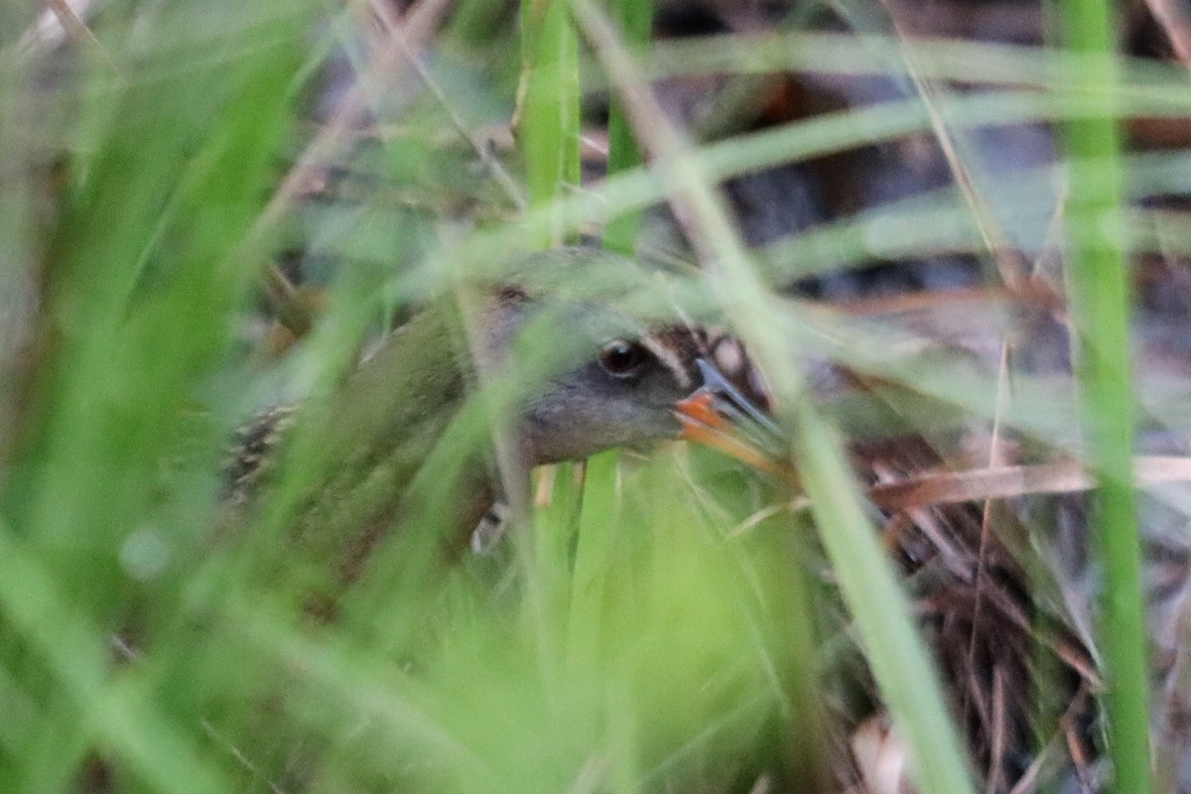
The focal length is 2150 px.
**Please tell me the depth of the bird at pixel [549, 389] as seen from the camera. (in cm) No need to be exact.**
36 cm

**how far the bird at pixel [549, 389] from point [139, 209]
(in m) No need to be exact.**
0.12 m

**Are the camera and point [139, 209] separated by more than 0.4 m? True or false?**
false

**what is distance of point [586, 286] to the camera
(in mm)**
341 mm

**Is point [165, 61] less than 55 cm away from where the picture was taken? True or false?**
true

